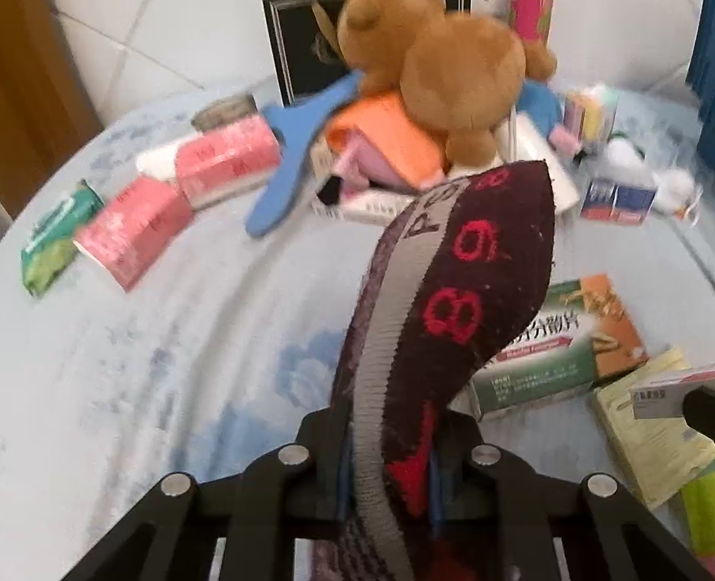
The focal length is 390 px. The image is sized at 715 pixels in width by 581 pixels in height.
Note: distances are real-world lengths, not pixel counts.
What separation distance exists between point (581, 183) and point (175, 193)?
406 mm

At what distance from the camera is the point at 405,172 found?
1.094 ft

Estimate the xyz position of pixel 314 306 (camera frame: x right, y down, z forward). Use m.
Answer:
(-0.035, 0.013, 0.312)

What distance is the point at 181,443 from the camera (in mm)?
251

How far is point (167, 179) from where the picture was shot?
1.346 feet

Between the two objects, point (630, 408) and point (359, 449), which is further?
point (630, 408)

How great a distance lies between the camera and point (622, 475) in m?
0.197

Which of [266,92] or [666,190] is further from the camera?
[266,92]

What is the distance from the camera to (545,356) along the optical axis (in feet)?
0.795

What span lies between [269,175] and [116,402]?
27.8 cm

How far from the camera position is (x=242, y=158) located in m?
0.375

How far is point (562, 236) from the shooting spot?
32.6cm

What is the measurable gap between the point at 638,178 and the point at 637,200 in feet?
0.075

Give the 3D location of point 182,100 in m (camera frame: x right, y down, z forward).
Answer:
(-0.346, -0.362, 0.626)

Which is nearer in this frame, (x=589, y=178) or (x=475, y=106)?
(x=475, y=106)

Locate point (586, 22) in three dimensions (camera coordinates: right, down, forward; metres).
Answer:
(0.395, -0.474, 0.465)

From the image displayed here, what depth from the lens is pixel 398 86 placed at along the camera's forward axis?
319mm

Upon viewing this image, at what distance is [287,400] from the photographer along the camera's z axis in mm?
266

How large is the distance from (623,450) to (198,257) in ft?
1.301

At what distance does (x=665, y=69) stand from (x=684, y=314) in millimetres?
602

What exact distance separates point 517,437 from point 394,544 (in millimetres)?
188

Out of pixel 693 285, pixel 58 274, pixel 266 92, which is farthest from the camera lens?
pixel 266 92

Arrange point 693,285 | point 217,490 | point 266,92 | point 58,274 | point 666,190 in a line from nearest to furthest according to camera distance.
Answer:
1. point 217,490
2. point 693,285
3. point 666,190
4. point 58,274
5. point 266,92
